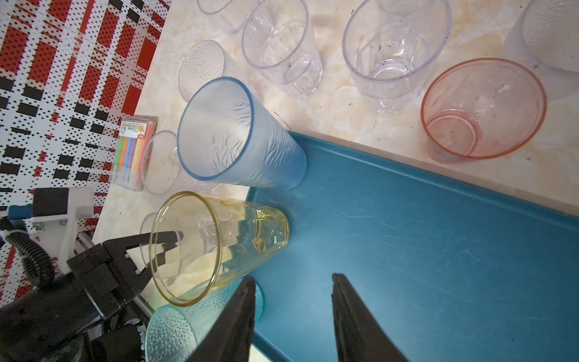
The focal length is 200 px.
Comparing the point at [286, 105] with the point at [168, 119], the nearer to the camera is the point at [286, 105].
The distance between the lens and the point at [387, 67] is 10.2 inches.
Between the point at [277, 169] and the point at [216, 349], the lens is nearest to the point at [216, 349].
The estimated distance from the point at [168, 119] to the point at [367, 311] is 18.5 inches.
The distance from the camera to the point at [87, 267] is 7.9 inches.
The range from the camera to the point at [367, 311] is 2.8 inches.
